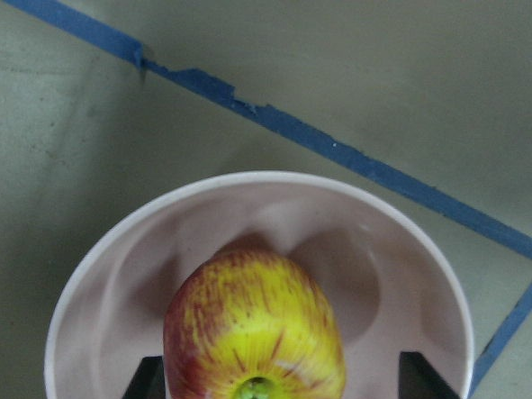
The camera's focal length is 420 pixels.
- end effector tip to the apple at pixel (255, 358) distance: 2.4 centimetres
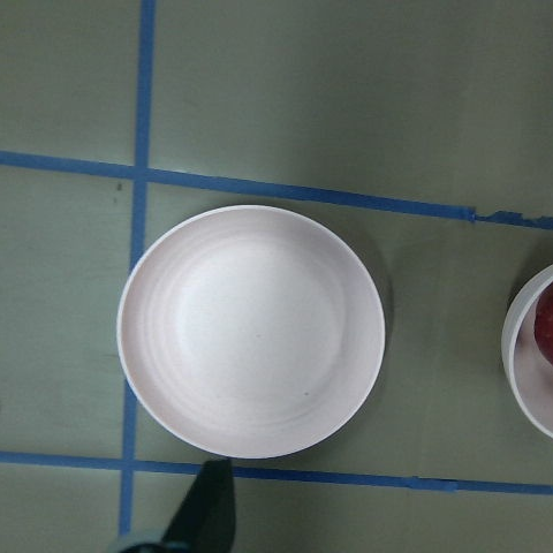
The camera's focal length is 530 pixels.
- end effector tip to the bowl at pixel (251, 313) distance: 28.1 centimetres
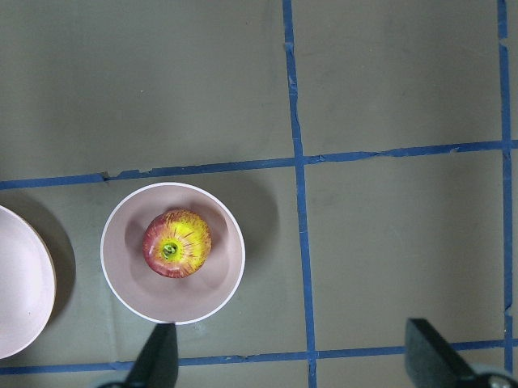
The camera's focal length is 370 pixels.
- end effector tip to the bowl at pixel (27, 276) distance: 42.7 centimetres
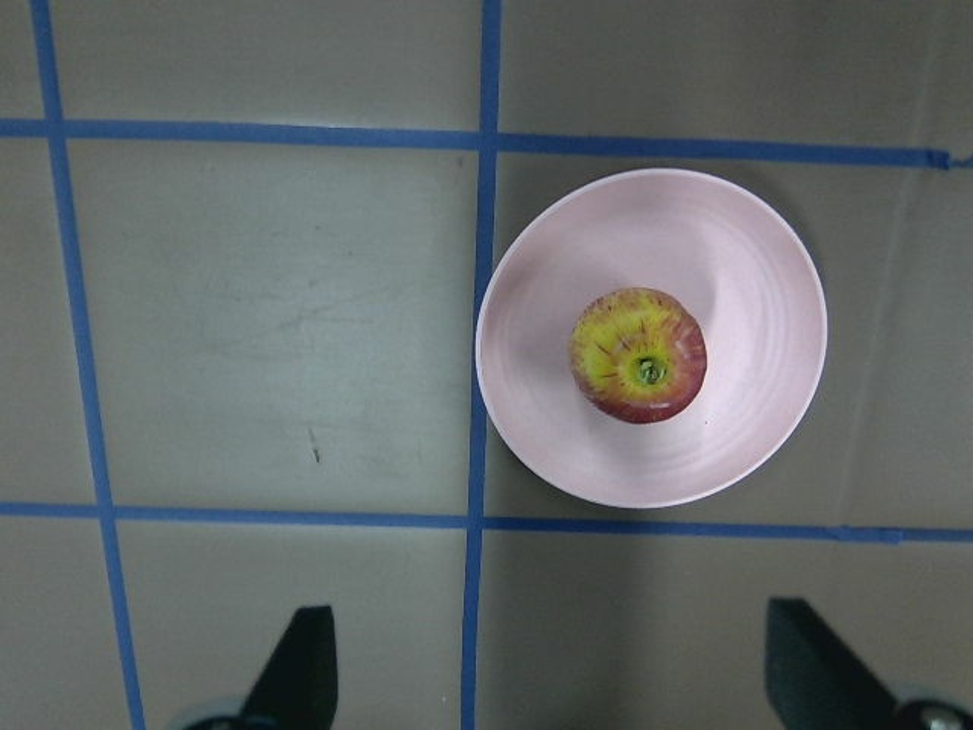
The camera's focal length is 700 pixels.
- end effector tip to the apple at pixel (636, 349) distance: 21.2 centimetres
